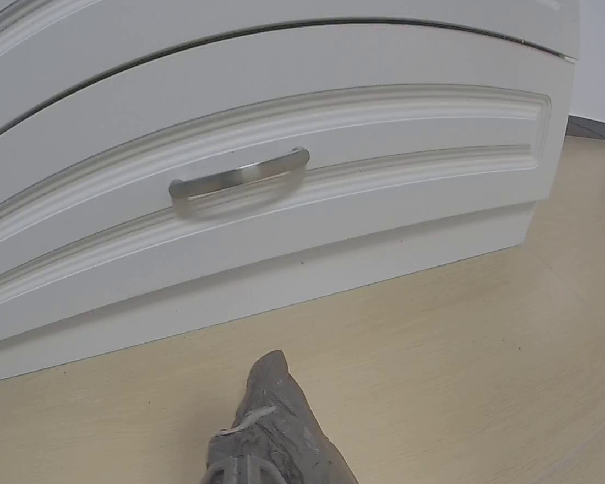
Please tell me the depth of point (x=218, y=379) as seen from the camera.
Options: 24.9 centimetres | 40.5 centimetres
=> 24.9 centimetres
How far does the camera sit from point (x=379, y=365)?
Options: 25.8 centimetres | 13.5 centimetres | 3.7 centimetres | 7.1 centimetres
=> 25.8 centimetres
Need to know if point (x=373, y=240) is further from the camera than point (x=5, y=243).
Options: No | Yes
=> Yes
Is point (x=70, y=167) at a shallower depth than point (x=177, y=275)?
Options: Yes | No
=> Yes
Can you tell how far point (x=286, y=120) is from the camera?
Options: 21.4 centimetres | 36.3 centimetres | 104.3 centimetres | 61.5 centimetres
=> 21.4 centimetres
